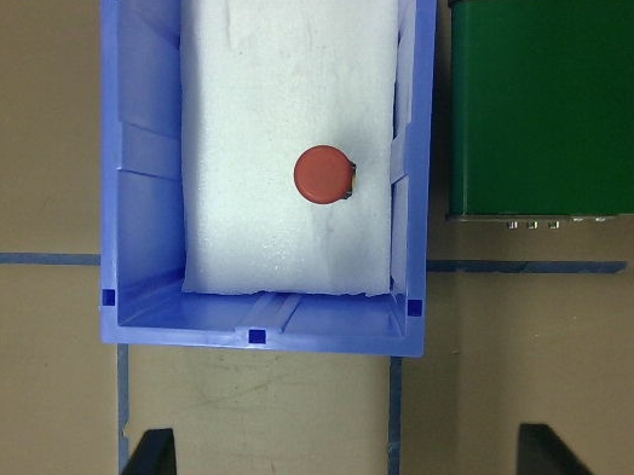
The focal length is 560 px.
Q1. Along the viewing direction, how far away is point 203,318, in centimetres? Return JSON.
A1. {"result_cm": 37.5}

Q2. How far away does point 447,312 sit from the point where this was shot, in centimetres? Return JSON.
A2. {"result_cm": 47.2}

Q3. Depth comparison between point 519,54 and point 555,469: which is farther? Return JSON.
A3. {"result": "point 519,54"}

Q4. How much further from the camera does point 57,440 appear to be than point 541,468, in centimetres? Return JSON.
A4. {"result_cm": 36.7}

Q5. How far would I have to move to get from point 555,469 to point 541,468 in a straight line, in centimetres? Return JSON.
A5. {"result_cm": 0.8}

Q6. What's the distance to point 488,312 from the camera position, in centimetres? Return JSON.
A6. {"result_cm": 47.0}

